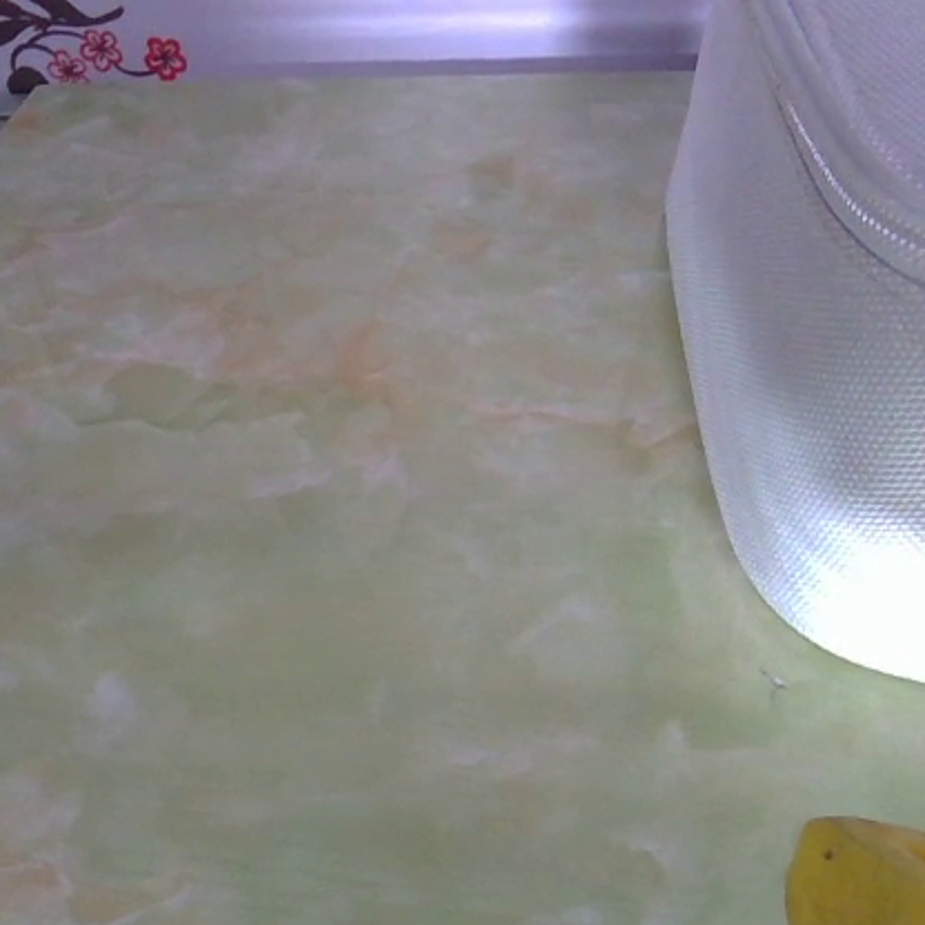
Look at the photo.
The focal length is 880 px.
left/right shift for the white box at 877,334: right: 8.3 cm
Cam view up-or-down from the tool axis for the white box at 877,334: up
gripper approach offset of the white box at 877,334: 6.9 cm
